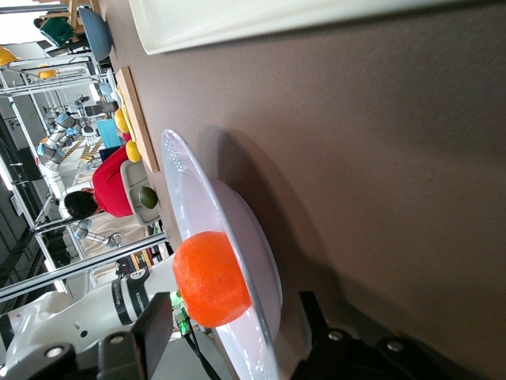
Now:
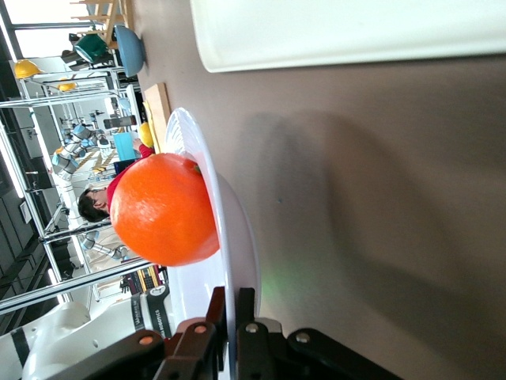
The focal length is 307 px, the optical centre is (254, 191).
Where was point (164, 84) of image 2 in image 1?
[128, 68]
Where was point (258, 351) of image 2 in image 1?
on the gripper
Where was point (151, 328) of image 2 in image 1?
[132, 310]
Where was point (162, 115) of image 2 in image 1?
[129, 100]
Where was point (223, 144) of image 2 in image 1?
[174, 125]
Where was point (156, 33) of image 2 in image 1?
[115, 14]
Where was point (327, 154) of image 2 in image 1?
[235, 129]
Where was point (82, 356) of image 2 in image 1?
[65, 338]
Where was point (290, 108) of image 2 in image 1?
[207, 86]
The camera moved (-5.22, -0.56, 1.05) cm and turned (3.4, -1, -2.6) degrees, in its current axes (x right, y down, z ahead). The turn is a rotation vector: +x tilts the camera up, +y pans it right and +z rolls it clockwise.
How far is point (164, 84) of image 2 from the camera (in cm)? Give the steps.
In image 1: (128, 68)
Lens distortion: small
Without the rotation = (128, 68) rotated by (-3.4, 1, 2.6) degrees = (142, 84)
Parallax in x = 142 − 164 = -22 px
Pixels from centre = 142 − 254 = -112 px
Depth = (focal length × move right − pixels from centre × move ahead) ÷ parallax = (307 × (-5.22) − (-112) × 1.05) ÷ (-22) = (-1602.54 − (-117.6)) ÷ (-22) = -1484.94 ÷ (-22) = 67.5 cm
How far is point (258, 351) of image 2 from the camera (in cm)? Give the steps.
In image 1: it moves with the camera, so can't triangulate
Depth by eye ≈ 9.9 cm
